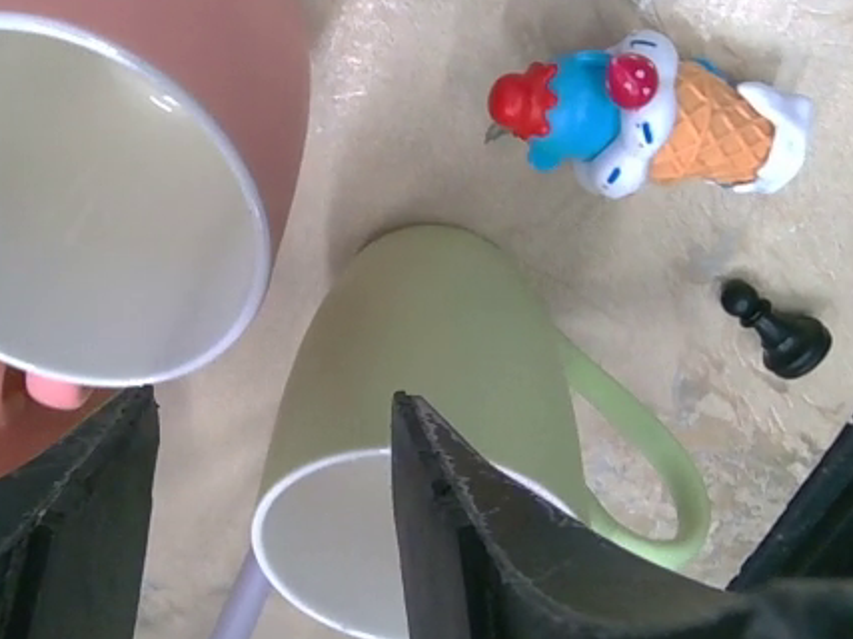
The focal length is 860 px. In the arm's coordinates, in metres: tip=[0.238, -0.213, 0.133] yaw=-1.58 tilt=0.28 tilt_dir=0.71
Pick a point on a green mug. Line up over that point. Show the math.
Green mug: pixel (458, 358)
Spot straight below the gripper: (368, 103)
Error right in the picture ~ 0.032 m
Error up in the picture ~ -0.031 m
Picture right, in the arm's axes = (cos(yaw), sin(yaw)) = (cos(-1.58), sin(-1.58)) = (-0.009, -1.000)
Picture up, in the arm's axes = (-sin(yaw), cos(yaw)) = (1.000, -0.009)
Move = error right * picture right + error up * picture up = 0.032 * (-0.009, -1.000) + (-0.031) * (1.000, -0.009) = (-0.031, -0.032) m
Target = tip + move = (0.238, -0.213) + (-0.031, -0.032) = (0.207, -0.245) m
Distance to move = sqrt((-0.031)**2 + (-0.032)**2) = 0.045 m
Lined up before moving (within 0.02 m)? 0.045 >= 0.02, so no
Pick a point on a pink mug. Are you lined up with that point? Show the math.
Pink mug: pixel (58, 206)
Spot straight below the gripper: (368, 103)
Error right in the picture ~ -0.059 m
Error up in the picture ~ 0.004 m
Picture right, in the arm's axes = (cos(yaw), sin(yaw)) = (cos(-1.58), sin(-1.58)) = (-0.009, -1.000)
Picture up, in the arm's axes = (-sin(yaw), cos(yaw)) = (1.000, -0.009)
Move = error right * picture right + error up * picture up = -0.059 * (-0.009, -1.000) + 0.004 * (1.000, -0.009) = (0.005, 0.059) m
Target = tip + move = (0.238, -0.213) + (0.005, 0.059) = (0.243, -0.154) m
Distance to move = sqrt(0.005**2 + 0.059**2) = 0.059 m
Lined up (within 0.02 m)? 0.059 >= 0.02, so no
